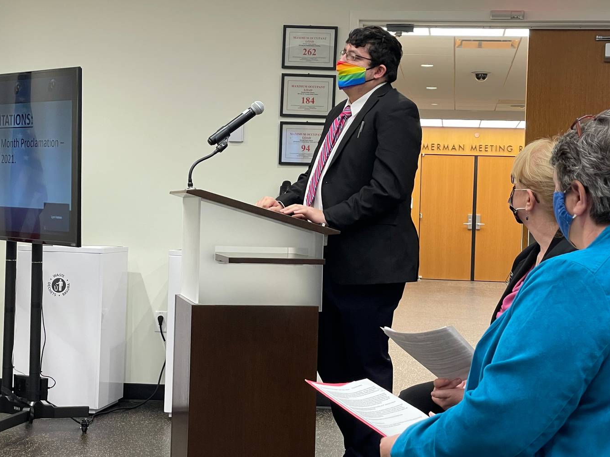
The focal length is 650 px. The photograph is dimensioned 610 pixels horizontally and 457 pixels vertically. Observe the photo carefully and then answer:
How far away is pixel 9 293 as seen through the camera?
307cm

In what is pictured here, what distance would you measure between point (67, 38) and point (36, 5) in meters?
0.27

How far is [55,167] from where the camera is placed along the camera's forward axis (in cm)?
299

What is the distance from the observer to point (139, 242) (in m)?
3.72

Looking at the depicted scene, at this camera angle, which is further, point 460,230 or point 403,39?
point 460,230

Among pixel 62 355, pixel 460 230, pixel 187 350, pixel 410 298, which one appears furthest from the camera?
pixel 460 230

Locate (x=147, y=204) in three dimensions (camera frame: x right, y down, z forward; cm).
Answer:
(-90, -14, 371)

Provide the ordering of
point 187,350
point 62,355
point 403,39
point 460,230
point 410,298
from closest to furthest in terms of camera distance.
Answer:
point 187,350 < point 62,355 < point 403,39 < point 410,298 < point 460,230

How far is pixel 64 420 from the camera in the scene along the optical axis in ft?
11.1

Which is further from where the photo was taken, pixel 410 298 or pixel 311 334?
pixel 410 298

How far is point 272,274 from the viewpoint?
1804 millimetres

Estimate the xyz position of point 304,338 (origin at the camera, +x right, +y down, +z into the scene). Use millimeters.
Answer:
(-2, 301, 1765)

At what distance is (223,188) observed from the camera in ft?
12.1

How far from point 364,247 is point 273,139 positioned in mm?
1646

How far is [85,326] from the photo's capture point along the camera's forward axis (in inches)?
134

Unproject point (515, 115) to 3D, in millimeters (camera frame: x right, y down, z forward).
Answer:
(3476, -1860, 10661)

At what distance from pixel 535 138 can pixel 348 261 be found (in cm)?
207

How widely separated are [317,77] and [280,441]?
234 cm

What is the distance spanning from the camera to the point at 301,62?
3610 millimetres

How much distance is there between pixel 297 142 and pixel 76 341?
1.60m

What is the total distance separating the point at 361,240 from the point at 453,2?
204cm

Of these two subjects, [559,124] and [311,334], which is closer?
[311,334]

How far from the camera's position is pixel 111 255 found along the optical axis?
3.48 meters
